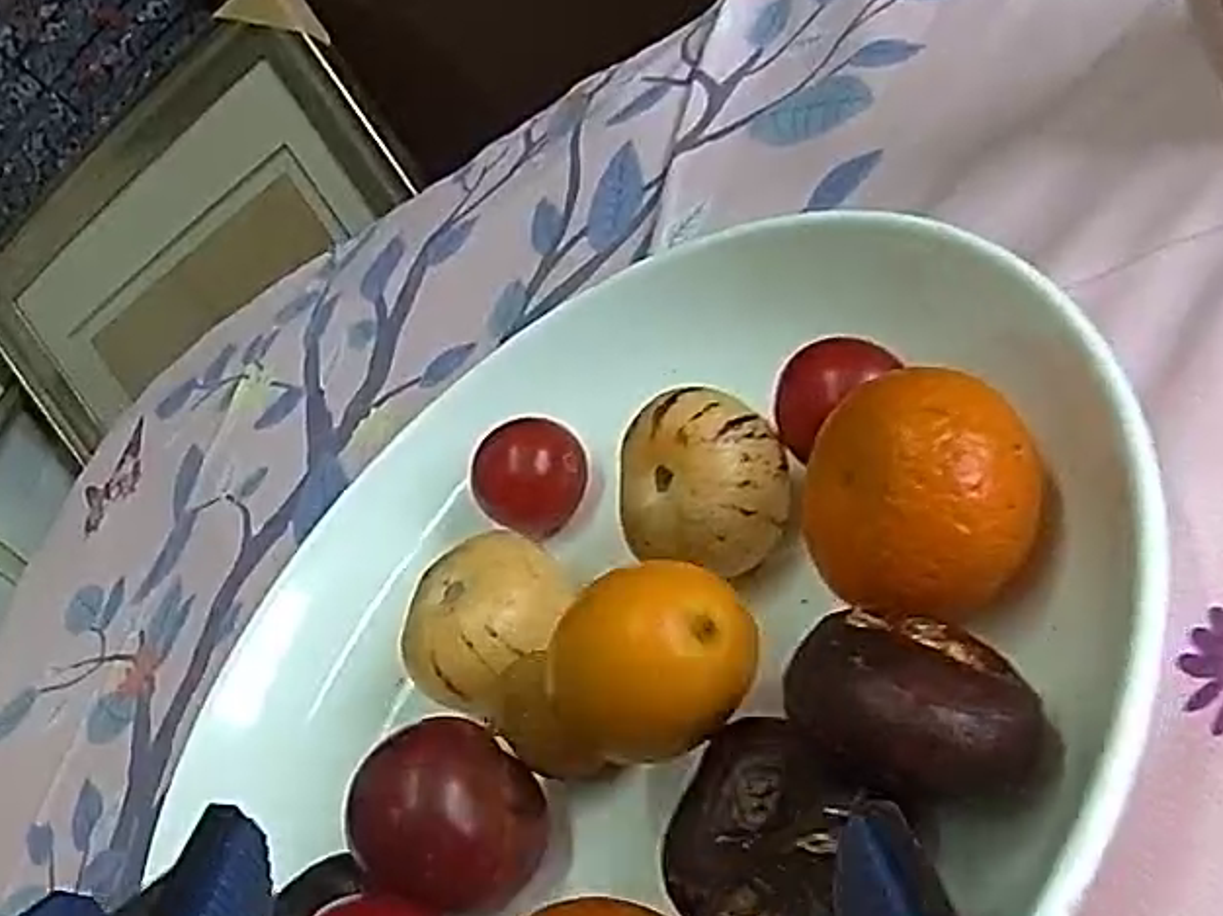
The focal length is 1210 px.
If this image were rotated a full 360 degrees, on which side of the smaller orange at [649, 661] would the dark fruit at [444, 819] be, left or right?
left
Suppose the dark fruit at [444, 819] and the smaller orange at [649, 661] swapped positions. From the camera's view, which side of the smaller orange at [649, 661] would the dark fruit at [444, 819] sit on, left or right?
right
